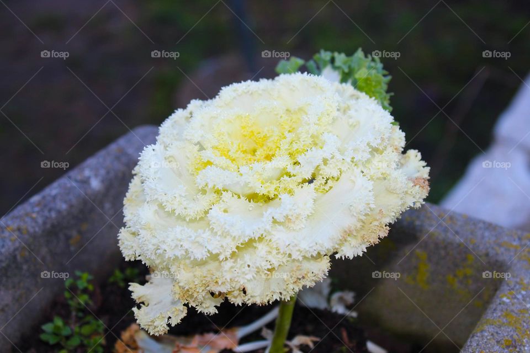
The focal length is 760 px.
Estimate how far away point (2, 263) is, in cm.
48.7
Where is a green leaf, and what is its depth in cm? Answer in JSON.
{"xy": [349, 72], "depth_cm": 51.0}
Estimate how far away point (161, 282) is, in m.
0.440
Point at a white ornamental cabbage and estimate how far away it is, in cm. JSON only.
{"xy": [263, 194], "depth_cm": 42.5}
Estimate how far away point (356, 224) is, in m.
0.405
